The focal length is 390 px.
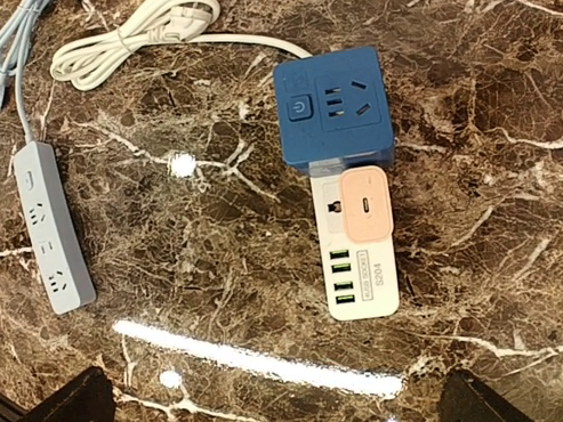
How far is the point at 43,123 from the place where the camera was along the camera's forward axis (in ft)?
1.202

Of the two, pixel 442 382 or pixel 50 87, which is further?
pixel 50 87

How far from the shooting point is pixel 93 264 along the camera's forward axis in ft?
1.145

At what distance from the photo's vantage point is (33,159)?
33.5cm

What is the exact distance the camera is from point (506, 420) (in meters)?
0.066

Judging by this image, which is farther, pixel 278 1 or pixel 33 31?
pixel 33 31

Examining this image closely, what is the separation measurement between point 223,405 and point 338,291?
0.161 meters

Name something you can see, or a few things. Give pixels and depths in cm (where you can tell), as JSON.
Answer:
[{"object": "pink plug", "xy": [363, 203], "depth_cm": 21.2}, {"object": "blue cube adapter", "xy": [331, 110], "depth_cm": 19.8}, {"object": "white power strip", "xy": [356, 249]}]

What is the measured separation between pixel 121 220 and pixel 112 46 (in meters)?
0.160

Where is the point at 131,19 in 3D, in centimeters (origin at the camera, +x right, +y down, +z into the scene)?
(-13.0, -16.5, 29.5)

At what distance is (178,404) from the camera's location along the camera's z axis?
1.076 ft

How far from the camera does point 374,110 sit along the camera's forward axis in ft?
0.630

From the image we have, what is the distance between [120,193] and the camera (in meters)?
0.339

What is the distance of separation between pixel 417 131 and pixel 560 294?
0.563ft

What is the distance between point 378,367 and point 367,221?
13.9cm

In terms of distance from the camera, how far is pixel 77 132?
353mm

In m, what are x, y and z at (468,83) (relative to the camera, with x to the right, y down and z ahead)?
(0.142, -0.095, 0.263)

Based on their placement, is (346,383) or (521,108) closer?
(521,108)
